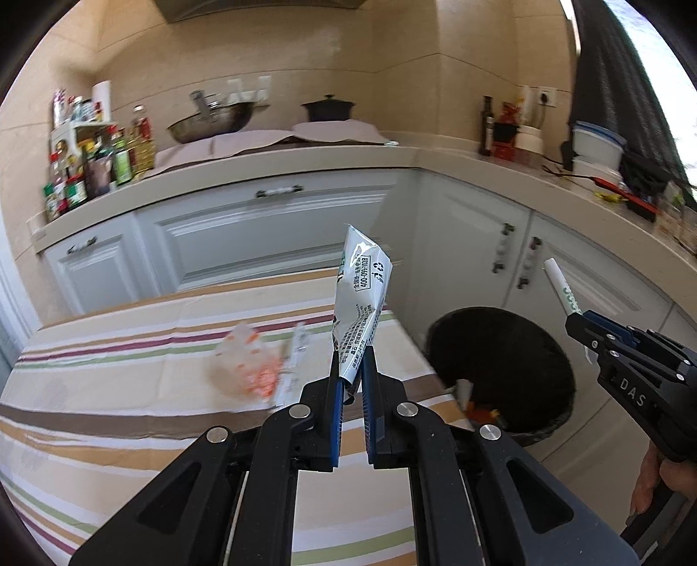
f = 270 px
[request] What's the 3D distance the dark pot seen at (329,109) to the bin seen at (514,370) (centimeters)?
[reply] The distance separating the dark pot seen at (329,109) and the bin seen at (514,370) is roughly 93.6 centimetres.
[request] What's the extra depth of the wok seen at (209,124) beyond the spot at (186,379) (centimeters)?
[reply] Seen from the camera, the wok seen at (209,124) lies further off than the spot at (186,379) by about 34.8 centimetres.
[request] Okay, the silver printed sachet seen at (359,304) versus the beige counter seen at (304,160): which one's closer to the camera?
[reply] Between the silver printed sachet seen at (359,304) and the beige counter seen at (304,160), the one more in the foreground is the silver printed sachet.
